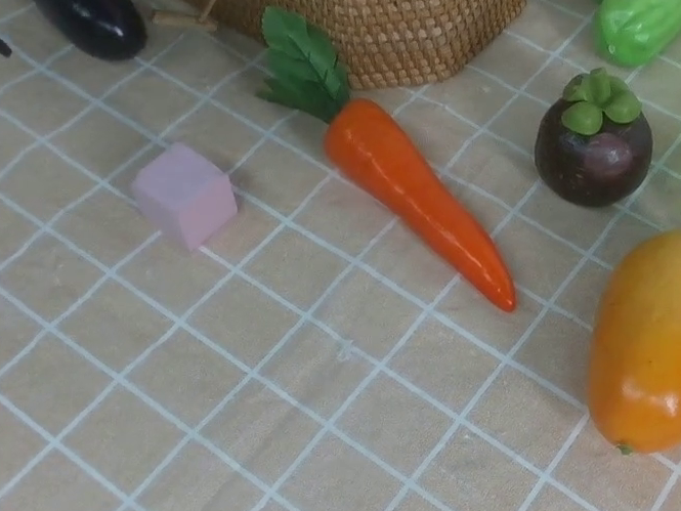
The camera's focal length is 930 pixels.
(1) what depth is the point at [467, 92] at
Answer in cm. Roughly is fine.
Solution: 56 cm.
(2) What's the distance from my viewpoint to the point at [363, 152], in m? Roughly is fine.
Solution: 0.50 m.
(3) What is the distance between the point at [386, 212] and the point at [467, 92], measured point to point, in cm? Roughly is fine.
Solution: 10 cm.
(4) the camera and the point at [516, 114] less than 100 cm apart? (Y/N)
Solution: Y.
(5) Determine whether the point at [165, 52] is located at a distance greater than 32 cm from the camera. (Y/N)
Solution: Y.
